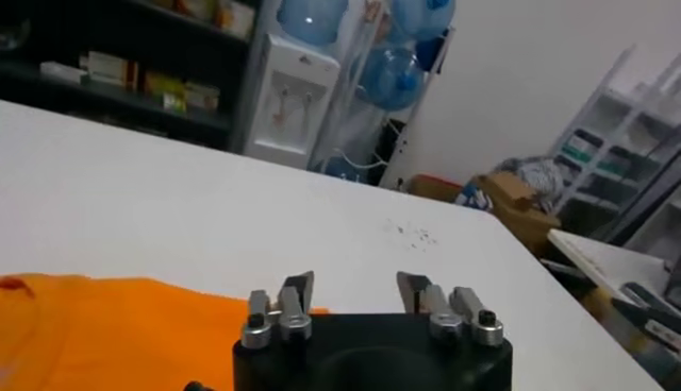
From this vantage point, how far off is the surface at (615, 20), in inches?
approximately 80.5 inches
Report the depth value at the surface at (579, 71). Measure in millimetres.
approximately 2181 millimetres
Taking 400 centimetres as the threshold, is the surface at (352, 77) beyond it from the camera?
no
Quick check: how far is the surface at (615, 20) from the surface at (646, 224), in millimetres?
approximately 1409 millimetres
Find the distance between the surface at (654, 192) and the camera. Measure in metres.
approximately 2.433 metres
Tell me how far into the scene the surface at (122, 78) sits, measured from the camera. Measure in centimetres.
approximately 151.1 centimetres
